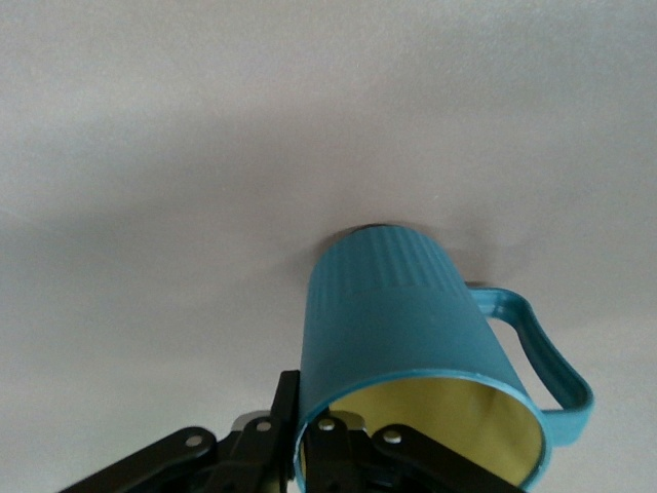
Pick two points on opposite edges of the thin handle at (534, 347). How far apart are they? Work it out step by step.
Real size ≈ 7.0 cm
Opposite edges: (502, 288), (581, 431)
Size in the image = √((581 - 502)² + (431 - 288)²) = 163 px
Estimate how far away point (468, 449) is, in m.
0.160
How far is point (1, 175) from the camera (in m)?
0.194
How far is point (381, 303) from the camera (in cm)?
14.2
